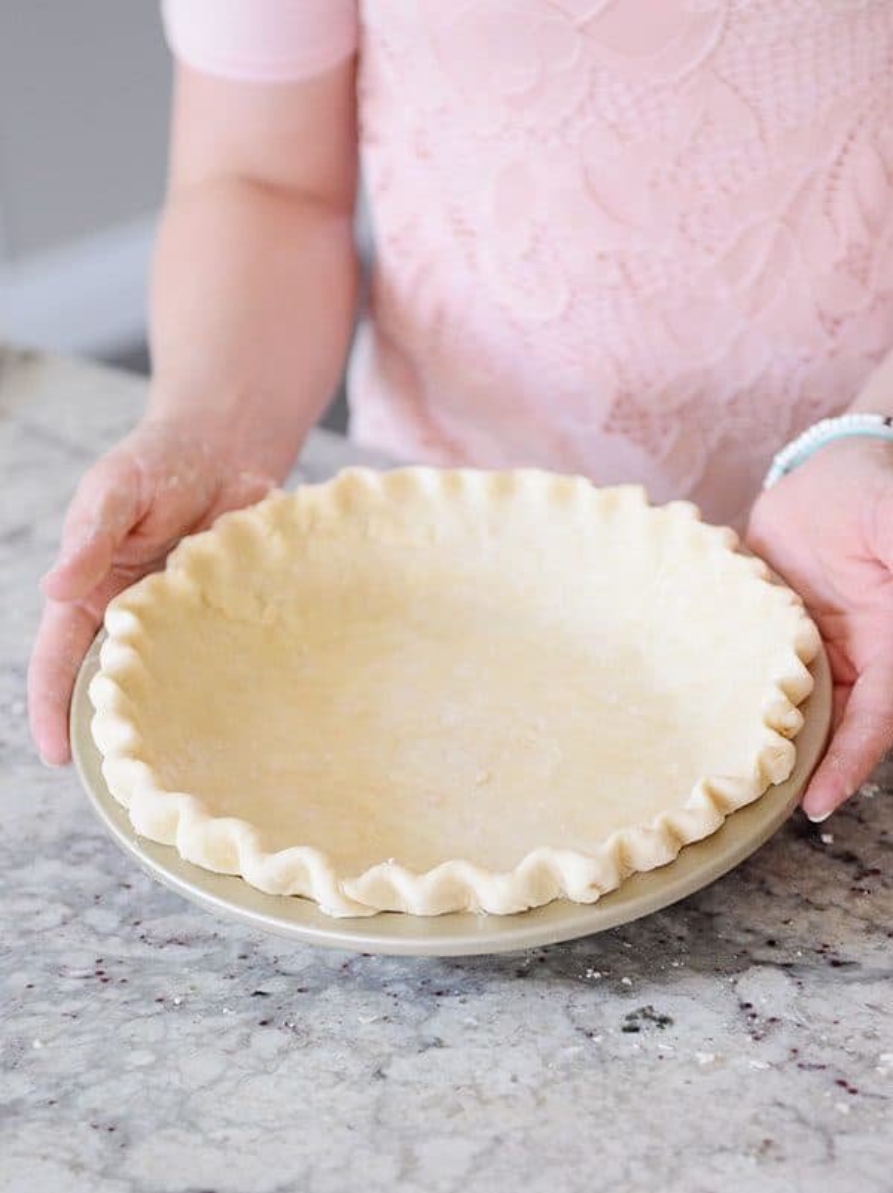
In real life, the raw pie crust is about 25.7 cm long.
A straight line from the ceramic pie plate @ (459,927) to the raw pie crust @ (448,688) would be 14.7 cm long.
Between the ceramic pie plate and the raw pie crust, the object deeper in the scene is the raw pie crust.
